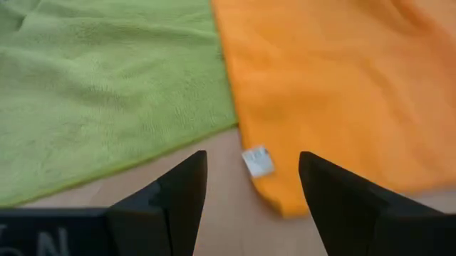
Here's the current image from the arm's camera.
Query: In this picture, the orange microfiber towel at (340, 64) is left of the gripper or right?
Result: right
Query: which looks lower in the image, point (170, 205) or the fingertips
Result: point (170, 205)
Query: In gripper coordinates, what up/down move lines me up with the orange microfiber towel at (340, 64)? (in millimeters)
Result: up: 35 mm
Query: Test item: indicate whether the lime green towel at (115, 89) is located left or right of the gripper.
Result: left
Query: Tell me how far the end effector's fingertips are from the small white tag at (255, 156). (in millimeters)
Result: 67 mm
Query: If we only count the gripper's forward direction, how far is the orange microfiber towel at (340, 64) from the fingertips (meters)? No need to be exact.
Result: 0.14 m
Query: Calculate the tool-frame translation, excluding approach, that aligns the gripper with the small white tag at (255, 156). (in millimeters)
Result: right: 10 mm, then down: 25 mm
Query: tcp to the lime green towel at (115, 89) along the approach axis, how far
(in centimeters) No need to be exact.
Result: 10 cm
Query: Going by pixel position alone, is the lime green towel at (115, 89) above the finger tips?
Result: yes
